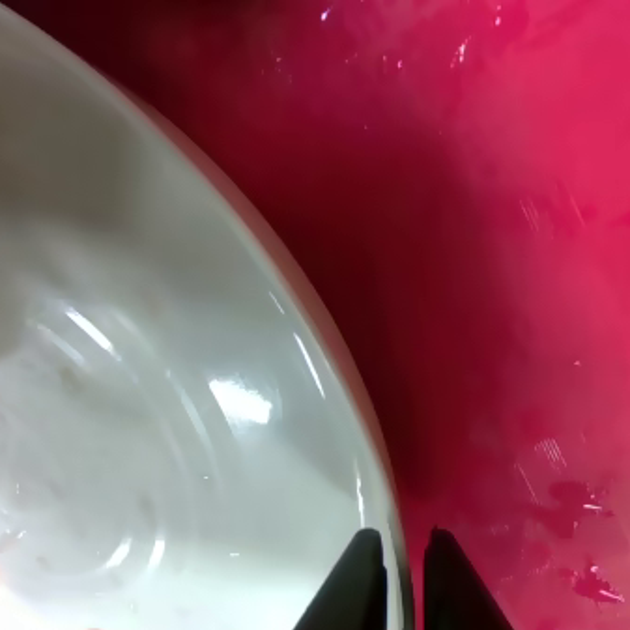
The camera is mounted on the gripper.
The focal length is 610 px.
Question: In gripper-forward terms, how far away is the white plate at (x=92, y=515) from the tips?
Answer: That'd be 1.0 in.

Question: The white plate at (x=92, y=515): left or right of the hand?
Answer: Left!

